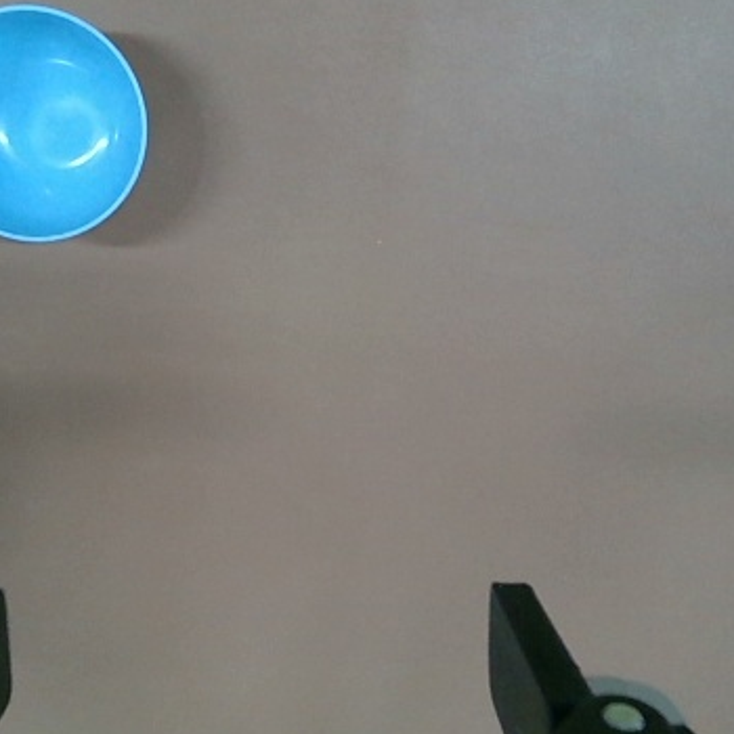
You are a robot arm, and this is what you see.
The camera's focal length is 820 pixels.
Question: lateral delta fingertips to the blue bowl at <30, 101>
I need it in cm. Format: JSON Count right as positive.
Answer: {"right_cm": -16}

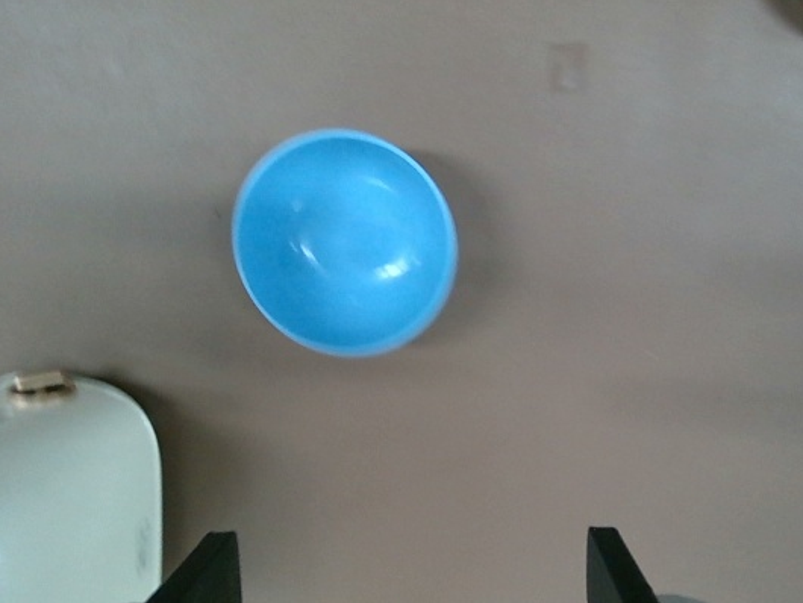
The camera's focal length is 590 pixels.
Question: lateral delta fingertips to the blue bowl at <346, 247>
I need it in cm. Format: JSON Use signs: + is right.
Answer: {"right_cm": -6}

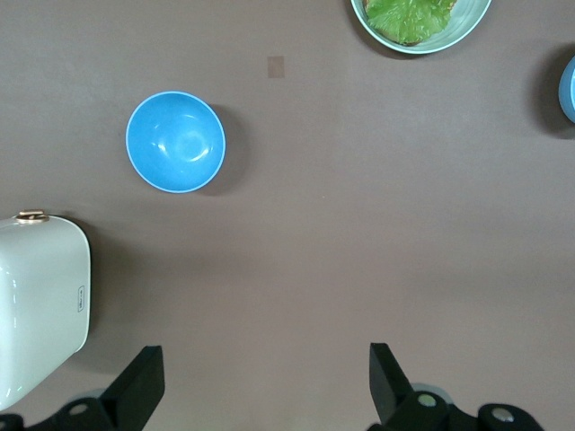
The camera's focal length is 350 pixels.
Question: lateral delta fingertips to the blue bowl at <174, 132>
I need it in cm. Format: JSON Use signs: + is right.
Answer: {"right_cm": -16}

